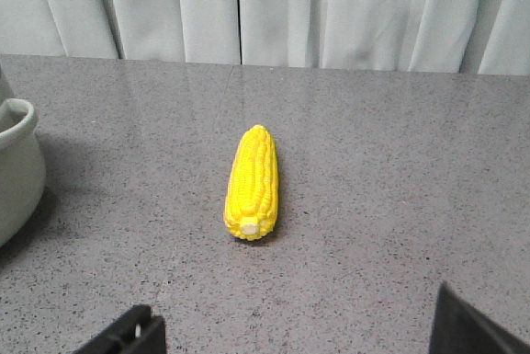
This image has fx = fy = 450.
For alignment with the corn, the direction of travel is left.
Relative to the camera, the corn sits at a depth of 0.403 m.
